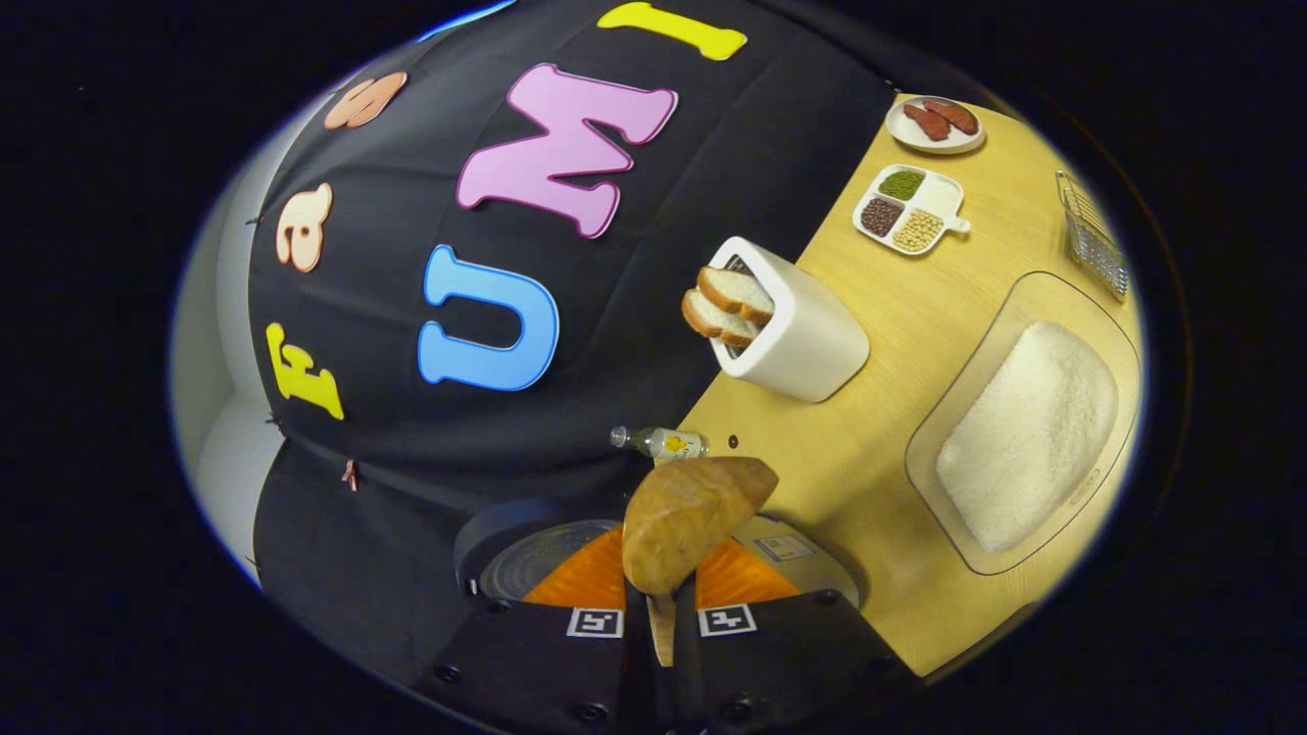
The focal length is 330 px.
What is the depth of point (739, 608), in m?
0.06
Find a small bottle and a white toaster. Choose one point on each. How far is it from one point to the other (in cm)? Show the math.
Small bottle: pixel (663, 443), depth ≈ 57.1 cm
White toaster: pixel (808, 337), depth ≈ 29.6 cm
Gap across the image ≈ 22.5 cm
Depth gap = 57.1 − 29.6 = 27.5 cm
Total distance = √(gap across the image² + depth gap²) = √(22.5² + 27.5²) = 35.5 cm
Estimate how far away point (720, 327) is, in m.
0.34
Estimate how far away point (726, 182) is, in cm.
48.6
